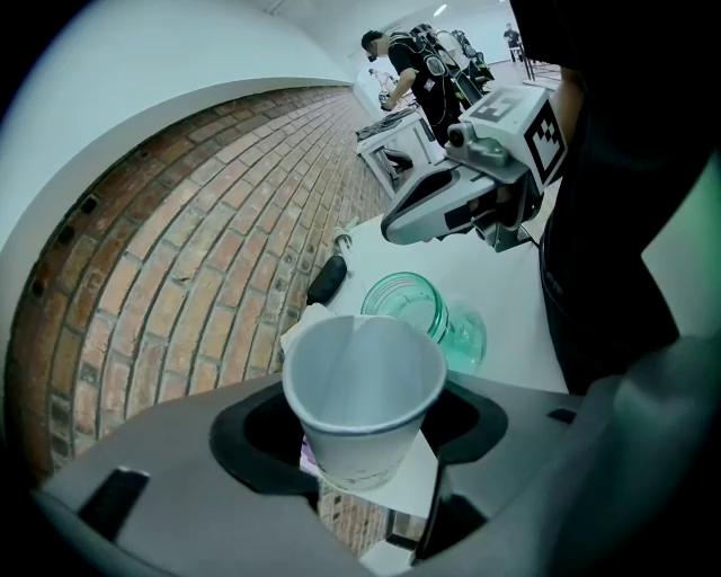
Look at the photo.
Of pixel (290,241) and pixel (427,253), the camera is closer to pixel (427,253).
Checking pixel (368,167) against pixel (459,267), the farther from the camera turns out to be pixel (368,167).
Between pixel (241,274) and pixel (339,301), the more distant from the lens is pixel (339,301).
The z-distance from the camera to pixel (254,250) is 43 centimetres.
